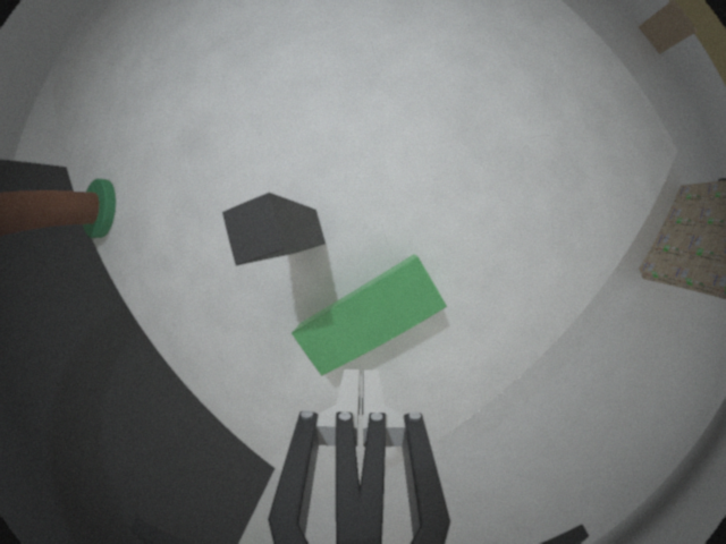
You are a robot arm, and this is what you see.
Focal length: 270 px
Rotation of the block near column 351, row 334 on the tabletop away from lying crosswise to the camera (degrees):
32
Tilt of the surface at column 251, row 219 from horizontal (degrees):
0
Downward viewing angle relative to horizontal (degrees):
81
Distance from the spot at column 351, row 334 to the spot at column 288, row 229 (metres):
0.107
